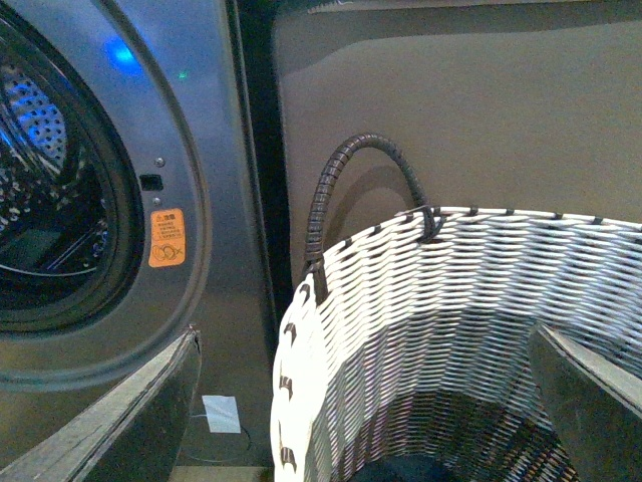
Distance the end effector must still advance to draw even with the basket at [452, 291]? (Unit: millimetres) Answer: 255 mm
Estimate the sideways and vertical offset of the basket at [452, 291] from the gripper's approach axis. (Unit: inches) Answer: 5.0 in to the right, 6.9 in down
